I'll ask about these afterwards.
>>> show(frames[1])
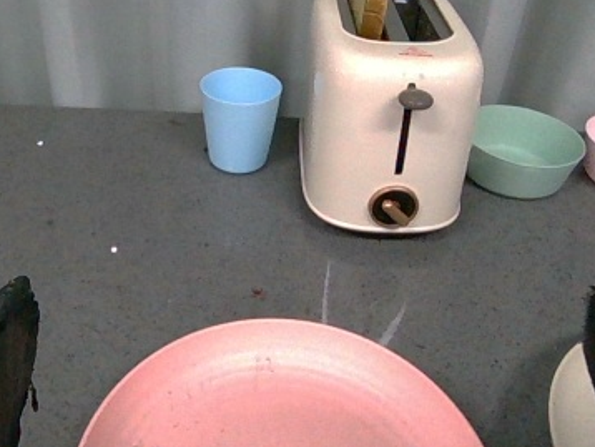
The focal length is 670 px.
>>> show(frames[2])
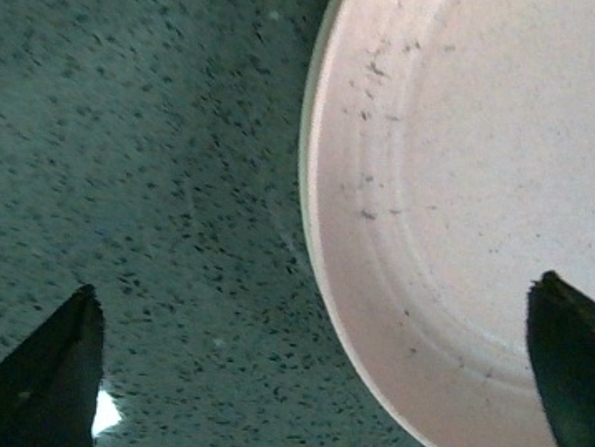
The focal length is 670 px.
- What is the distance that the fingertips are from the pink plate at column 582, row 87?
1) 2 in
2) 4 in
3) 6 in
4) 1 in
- 3
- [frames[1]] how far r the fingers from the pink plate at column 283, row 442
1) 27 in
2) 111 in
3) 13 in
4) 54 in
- 3
